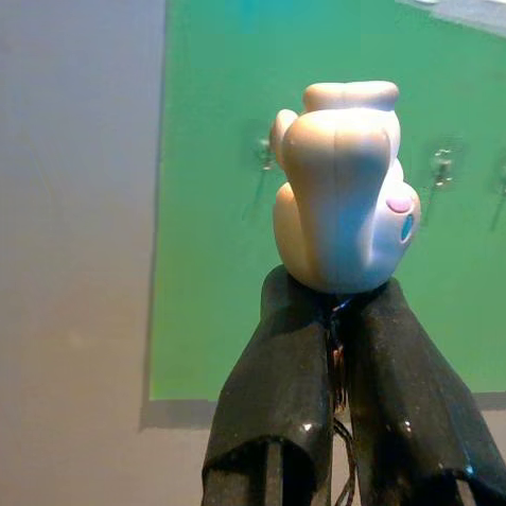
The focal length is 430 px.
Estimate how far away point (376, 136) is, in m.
0.066
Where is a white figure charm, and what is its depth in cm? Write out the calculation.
Location: (346, 207)
Edge pixels: (342, 84), (349, 292)
Size in the image = √((349 - 342)² + (292 - 84)²) = 208 px
True size ≈ 3.6 cm
Distance = focal length × true size / size in the image = 430 × 3.6 / 208 = 7.4 cm
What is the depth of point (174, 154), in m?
0.365
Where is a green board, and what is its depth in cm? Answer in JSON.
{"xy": [213, 214], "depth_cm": 39.9}
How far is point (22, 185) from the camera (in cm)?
36.1
